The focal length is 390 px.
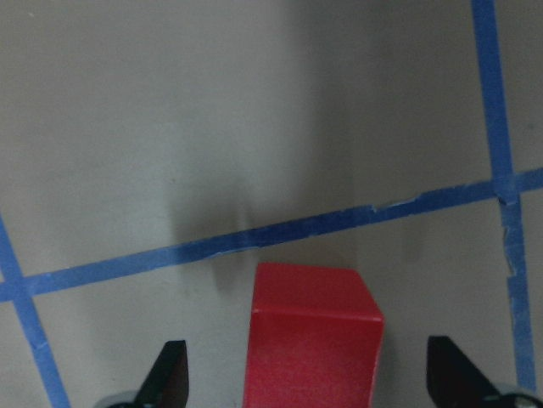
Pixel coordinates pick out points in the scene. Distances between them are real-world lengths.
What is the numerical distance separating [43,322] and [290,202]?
0.447 feet

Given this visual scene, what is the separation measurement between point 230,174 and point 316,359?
0.287ft

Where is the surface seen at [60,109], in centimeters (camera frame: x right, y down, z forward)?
(-9.5, -4.3, 17.5)

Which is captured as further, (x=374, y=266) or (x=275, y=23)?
(x=374, y=266)

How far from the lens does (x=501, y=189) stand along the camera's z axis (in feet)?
0.604

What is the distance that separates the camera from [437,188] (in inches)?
7.23

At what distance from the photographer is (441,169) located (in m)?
0.182

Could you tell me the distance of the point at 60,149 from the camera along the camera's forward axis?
17.8cm

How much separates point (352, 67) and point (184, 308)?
138mm

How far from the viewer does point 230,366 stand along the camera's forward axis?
202 mm

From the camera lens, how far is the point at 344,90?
17.4cm

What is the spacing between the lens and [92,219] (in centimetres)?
18.5

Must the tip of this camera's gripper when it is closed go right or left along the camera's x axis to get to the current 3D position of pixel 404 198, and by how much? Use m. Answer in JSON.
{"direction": "right", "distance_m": 0.049}

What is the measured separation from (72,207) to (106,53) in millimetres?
72

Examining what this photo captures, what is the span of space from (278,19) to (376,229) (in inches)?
4.09

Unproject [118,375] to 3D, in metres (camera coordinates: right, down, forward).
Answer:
(-0.080, 0.087, 0.202)

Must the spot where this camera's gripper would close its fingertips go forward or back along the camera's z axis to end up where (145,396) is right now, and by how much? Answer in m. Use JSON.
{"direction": "back", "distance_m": 0.049}

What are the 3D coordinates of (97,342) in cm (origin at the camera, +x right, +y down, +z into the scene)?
(-8.8, 6.9, 19.8)

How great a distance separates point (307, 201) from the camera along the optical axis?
184 millimetres

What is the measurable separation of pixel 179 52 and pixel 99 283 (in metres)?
0.115

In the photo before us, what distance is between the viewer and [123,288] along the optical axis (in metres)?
0.192

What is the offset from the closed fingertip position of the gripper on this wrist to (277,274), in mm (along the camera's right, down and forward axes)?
(-11, -27, 14)

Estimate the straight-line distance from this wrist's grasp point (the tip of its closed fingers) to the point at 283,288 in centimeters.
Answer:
2.5
